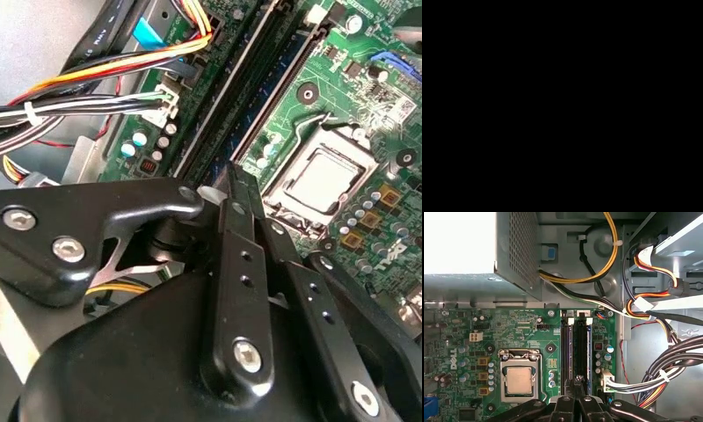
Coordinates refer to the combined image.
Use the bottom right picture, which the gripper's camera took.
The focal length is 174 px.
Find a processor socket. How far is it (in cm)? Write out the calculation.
Location: (519, 380)
Edge pixels: (500, 376), (540, 375)
Apparent size = √((540 − 500)² + (376 − 375)²) = 40 px
True size ≈ 4.8 cm
Depth = focal length × true size ÷ apparent size = 174 × 4.8 ÷ 40 = 20.9 cm
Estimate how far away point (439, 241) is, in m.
0.071
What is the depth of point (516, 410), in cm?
9.0
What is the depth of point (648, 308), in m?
0.141
